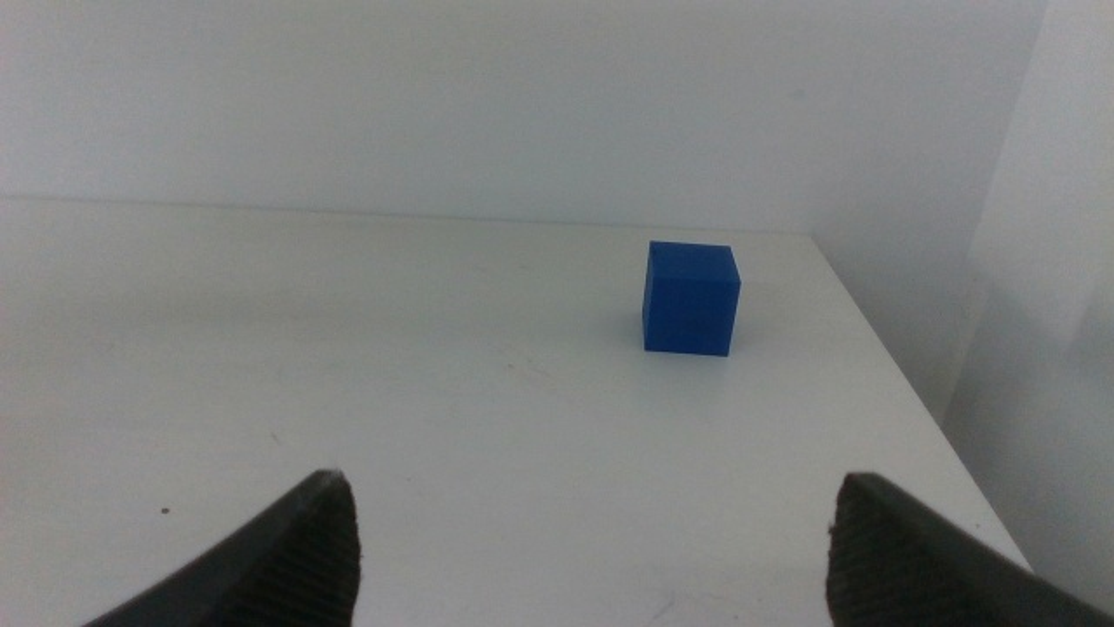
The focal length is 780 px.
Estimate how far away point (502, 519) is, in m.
0.341
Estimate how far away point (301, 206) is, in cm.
65.0
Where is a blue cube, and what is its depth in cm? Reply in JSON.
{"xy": [690, 302], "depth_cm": 45.2}
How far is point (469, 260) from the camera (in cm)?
58.1
